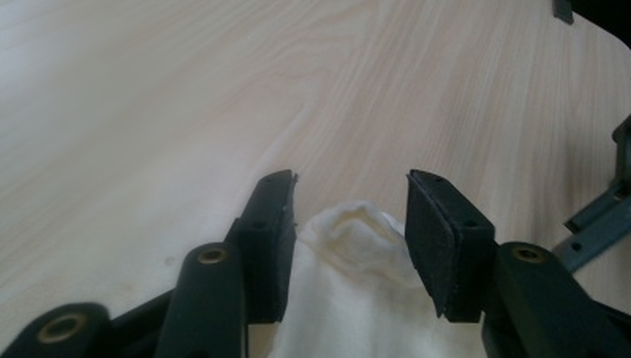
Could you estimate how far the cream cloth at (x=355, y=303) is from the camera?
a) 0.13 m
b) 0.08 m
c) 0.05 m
a) 0.13 m
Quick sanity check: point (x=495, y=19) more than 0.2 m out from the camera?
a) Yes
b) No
a) Yes
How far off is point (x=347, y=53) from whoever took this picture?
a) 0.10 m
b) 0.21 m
b) 0.21 m
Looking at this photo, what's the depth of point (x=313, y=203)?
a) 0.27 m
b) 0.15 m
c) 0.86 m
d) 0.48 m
b) 0.15 m
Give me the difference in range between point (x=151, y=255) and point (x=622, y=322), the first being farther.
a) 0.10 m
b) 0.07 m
b) 0.07 m
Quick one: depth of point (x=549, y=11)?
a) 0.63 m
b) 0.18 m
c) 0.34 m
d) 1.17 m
c) 0.34 m
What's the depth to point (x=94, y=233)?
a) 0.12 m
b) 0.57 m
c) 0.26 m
a) 0.12 m
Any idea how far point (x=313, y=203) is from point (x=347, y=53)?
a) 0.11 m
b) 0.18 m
a) 0.11 m
